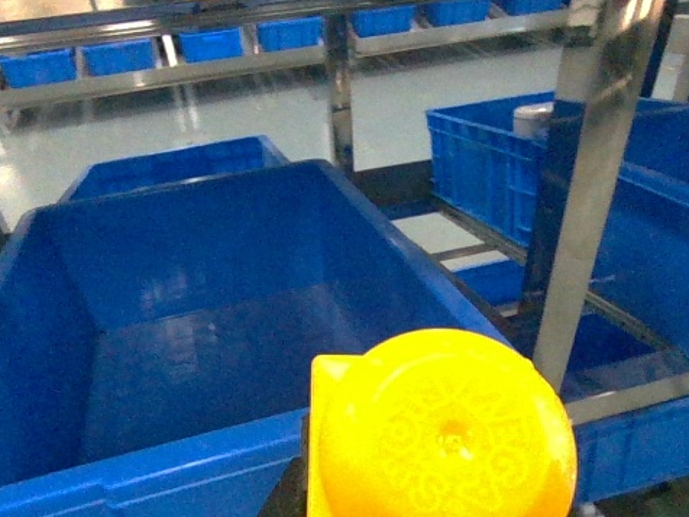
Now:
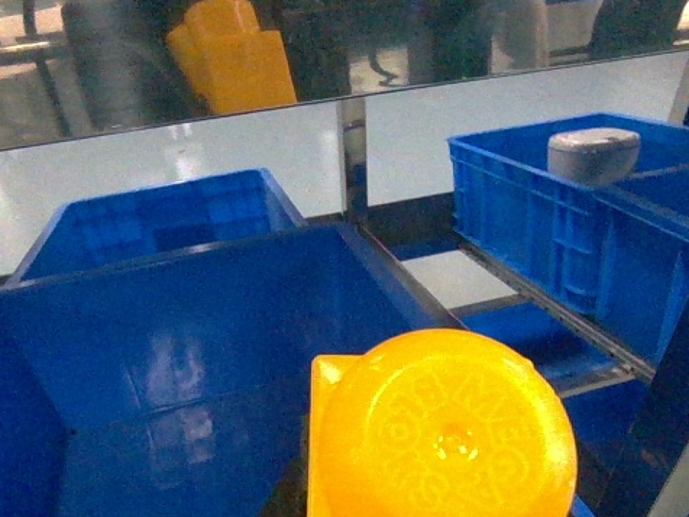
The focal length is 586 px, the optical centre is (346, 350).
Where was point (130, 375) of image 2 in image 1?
[149, 286]
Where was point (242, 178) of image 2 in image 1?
[243, 144]
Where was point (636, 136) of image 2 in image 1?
hidden
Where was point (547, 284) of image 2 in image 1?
[504, 228]
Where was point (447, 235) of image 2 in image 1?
[426, 198]
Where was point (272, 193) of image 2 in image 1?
[268, 150]
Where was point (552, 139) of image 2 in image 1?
[517, 111]
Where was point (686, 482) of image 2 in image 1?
[563, 320]
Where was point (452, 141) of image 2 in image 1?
[429, 112]
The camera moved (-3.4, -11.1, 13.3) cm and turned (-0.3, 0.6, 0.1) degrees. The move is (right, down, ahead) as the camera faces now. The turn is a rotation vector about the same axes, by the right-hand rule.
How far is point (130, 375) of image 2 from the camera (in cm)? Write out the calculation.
Same point in image 1: (149, 286)
Lens distortion: small
Without the rotation = (149, 286) rotated by (0.3, -0.6, -0.1) degrees = (142, 283)
Shift in y = 283 − 375 = -92 px
Pixels from centre = 283 − 350 = -67 px
Depth = (focal length × move down − pixels from centre × move ahead) / shift = (586 × (-11.1) − (-67) × 13.3) / (-92) = (-6504.6 − (-891.1)) / (-92) = -5613.5 / (-92) = 61.0 cm
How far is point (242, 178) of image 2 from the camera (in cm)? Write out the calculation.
Same point in image 1: (243, 144)
Lens distortion: small
Without the rotation = (243, 144) rotated by (0.3, -0.6, -0.1) degrees = (236, 140)
Shift in y = 140 − 178 = -38 px
Pixels from centre = 140 − 350 = -210 px
Depth = (focal length × move down − pixels from centre × move ahead) / shift = (586 × (-11.1) − (-210) × 13.3) / (-38) = (-6504.6 − (-2793)) / (-38) = -3711.6 / (-38) = 97.7 cm
